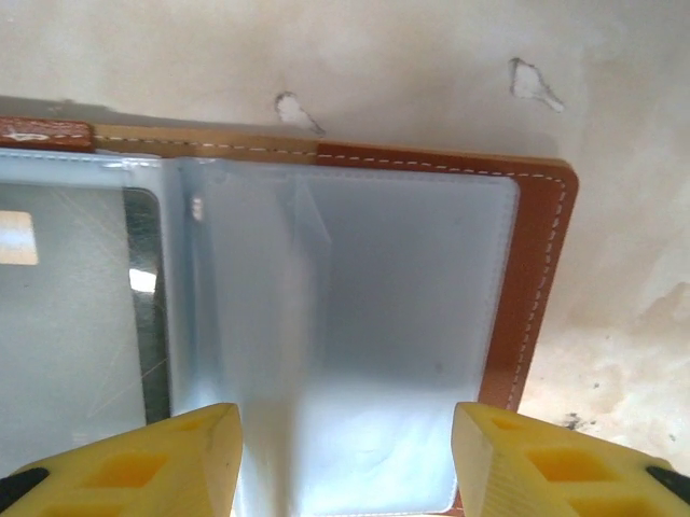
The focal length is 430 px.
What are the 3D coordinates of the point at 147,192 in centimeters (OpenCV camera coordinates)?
(-4.1, -1.5, 8.7)

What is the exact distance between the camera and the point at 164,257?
0.301ft

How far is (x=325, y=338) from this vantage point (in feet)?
0.333

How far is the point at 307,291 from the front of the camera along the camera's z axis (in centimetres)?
9.7

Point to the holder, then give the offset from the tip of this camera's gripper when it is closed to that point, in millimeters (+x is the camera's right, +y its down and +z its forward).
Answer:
(534, 280), offset (46, -31, 12)

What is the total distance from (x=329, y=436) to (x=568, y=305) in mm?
74

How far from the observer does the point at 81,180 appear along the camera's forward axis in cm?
8.5

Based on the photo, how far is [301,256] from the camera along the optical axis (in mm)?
93

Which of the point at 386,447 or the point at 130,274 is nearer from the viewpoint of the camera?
the point at 130,274

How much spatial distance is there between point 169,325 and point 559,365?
4.19 inches

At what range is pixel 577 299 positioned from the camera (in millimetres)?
115

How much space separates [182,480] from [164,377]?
4.4 cm

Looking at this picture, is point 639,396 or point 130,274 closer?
point 130,274

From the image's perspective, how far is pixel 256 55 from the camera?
0.085m

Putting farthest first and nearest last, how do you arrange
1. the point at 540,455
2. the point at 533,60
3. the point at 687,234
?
the point at 687,234
the point at 533,60
the point at 540,455

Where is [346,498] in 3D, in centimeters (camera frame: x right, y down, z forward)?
(0.0, 6.8, 12.1)

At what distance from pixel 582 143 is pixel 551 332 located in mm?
51

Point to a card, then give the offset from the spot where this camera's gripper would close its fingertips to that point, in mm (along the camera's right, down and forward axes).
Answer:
[65, 312], offset (-64, -24, 1)

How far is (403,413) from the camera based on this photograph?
0.369ft
